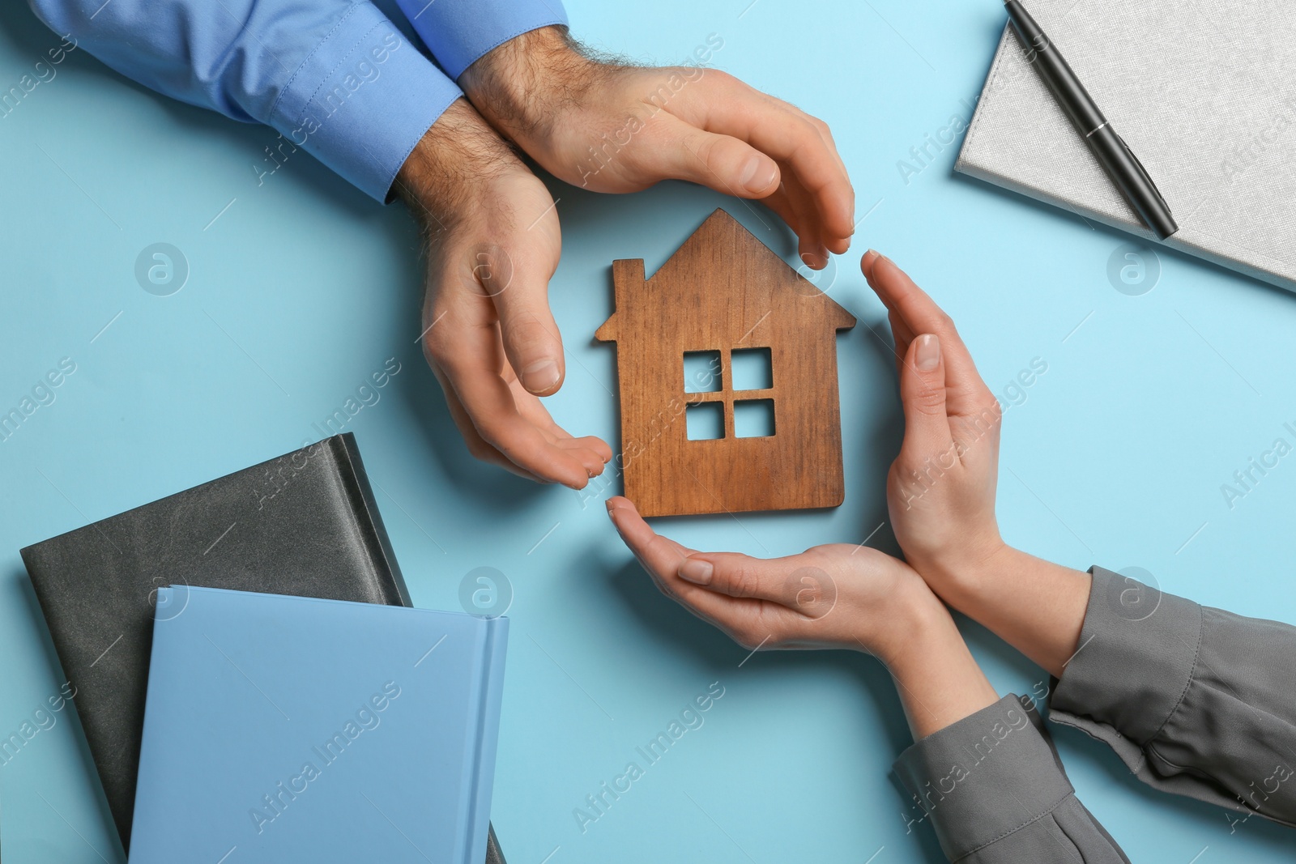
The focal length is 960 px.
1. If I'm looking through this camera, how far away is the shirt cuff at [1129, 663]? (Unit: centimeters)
37.0 cm or so.
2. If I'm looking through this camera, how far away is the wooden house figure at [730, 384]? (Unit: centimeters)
39.4 cm or so.
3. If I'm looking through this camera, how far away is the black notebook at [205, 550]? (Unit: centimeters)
38.0 cm or so.
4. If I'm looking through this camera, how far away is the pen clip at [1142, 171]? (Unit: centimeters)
39.1 cm or so.
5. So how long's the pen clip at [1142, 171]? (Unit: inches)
It's about 1.6 in long.
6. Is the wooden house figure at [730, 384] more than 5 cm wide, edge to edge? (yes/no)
Yes.
